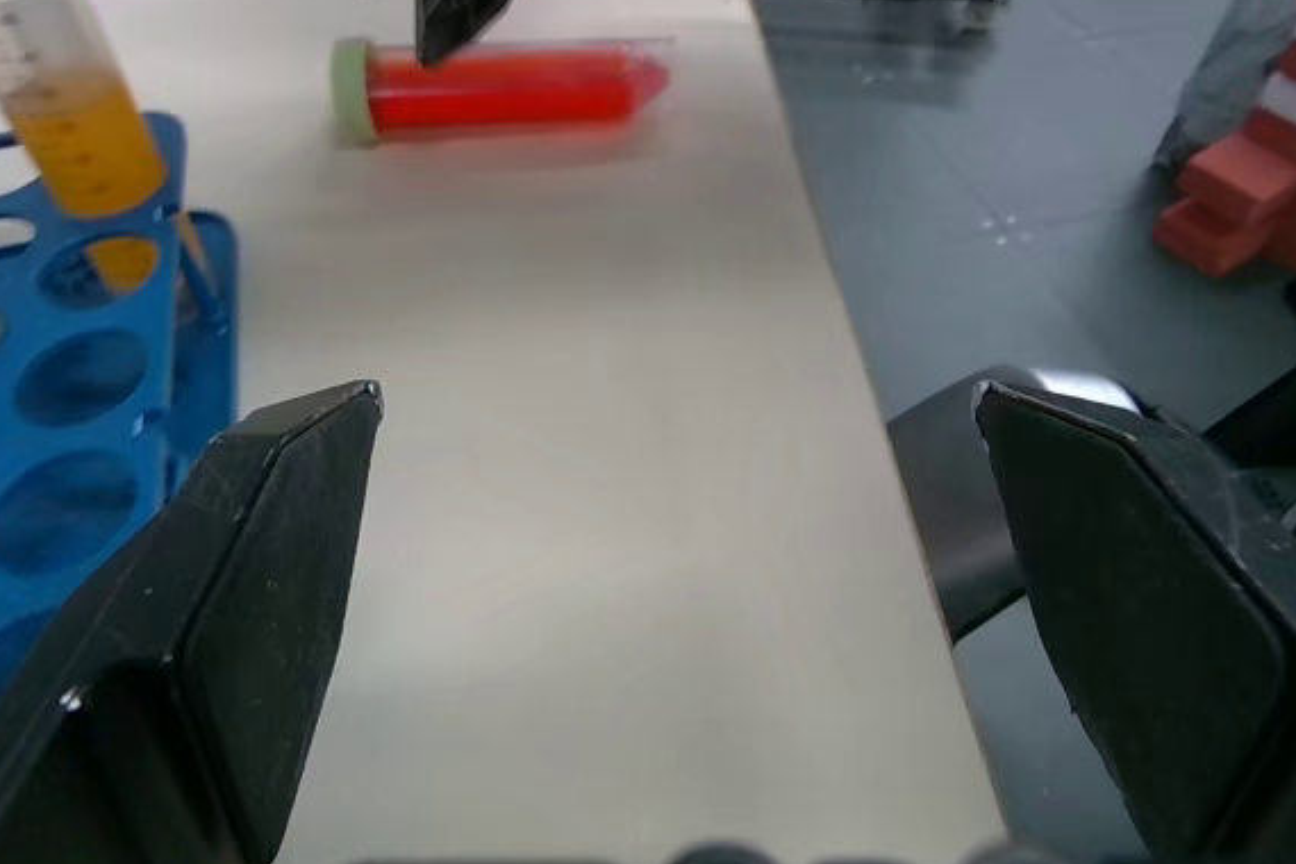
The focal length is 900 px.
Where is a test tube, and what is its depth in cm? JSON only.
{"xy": [503, 85], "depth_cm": 29.9}
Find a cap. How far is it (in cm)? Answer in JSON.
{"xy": [351, 51], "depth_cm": 30.2}
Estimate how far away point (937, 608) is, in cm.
19.6
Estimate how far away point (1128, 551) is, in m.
0.07
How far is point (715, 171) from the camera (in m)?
0.30
